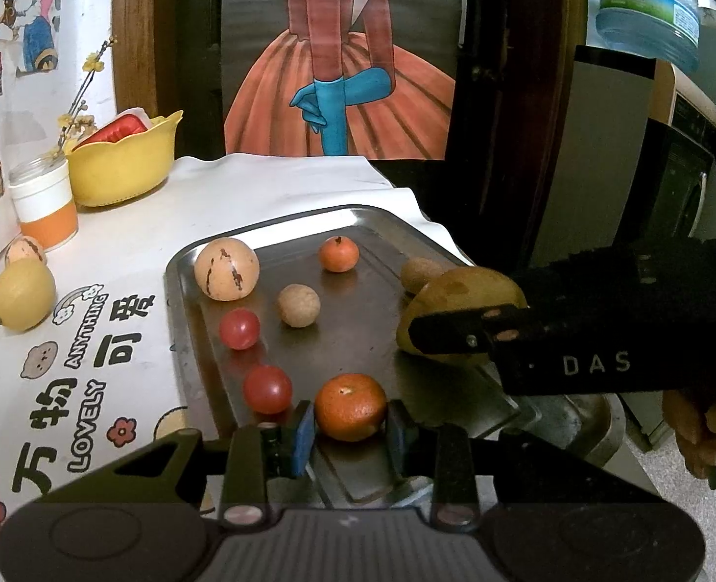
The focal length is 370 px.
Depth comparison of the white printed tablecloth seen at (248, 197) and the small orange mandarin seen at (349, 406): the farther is the white printed tablecloth.
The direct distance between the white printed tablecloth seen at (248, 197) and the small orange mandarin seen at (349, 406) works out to 35 cm.
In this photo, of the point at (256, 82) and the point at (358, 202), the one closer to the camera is the point at (358, 202).
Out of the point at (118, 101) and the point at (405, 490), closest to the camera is the point at (405, 490).
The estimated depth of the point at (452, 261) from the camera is 26 cm.
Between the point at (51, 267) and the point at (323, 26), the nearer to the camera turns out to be the point at (51, 267).
